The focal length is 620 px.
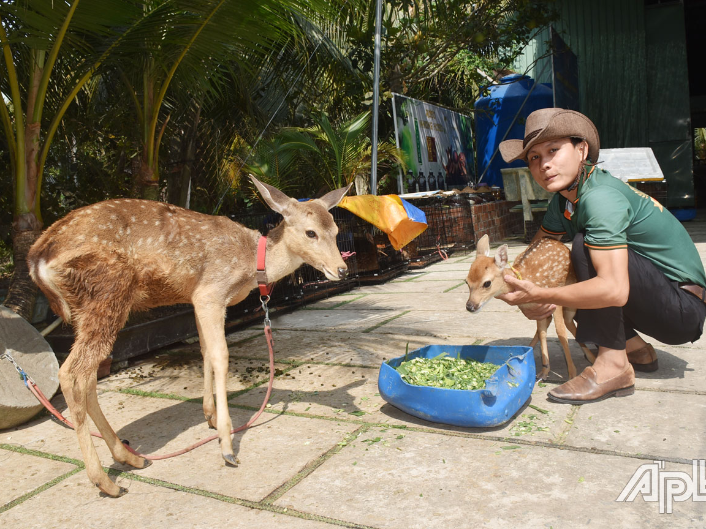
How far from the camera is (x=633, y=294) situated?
3.65 m

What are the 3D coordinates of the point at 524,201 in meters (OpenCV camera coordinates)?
(3.15, -1.16, 11.24)

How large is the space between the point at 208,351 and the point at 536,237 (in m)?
2.40

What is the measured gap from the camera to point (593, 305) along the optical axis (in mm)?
3405

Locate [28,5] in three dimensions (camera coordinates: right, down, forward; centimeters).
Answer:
(-220, -176, 425)

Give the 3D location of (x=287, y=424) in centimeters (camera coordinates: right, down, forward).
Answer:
(-38, 95, 365)

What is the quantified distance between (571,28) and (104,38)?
1416 cm

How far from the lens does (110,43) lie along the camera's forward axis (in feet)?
15.0

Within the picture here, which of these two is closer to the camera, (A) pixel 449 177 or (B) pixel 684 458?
(B) pixel 684 458

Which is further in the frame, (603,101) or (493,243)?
(603,101)

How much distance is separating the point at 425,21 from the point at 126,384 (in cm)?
1028

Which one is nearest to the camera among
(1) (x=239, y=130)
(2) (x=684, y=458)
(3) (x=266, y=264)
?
(2) (x=684, y=458)

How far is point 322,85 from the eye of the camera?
37.6ft

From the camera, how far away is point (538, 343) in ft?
14.7

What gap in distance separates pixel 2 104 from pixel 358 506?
4.03 m

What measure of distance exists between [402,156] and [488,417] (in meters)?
8.58

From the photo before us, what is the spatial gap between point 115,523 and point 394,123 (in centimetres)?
982

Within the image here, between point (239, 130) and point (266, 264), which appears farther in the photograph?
point (239, 130)

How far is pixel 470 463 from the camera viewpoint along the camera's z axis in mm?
2938

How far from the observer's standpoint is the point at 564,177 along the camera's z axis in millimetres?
3595

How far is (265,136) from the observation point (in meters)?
9.06

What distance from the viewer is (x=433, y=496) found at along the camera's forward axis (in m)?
2.65

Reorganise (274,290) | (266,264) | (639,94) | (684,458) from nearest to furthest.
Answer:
1. (684,458)
2. (266,264)
3. (274,290)
4. (639,94)
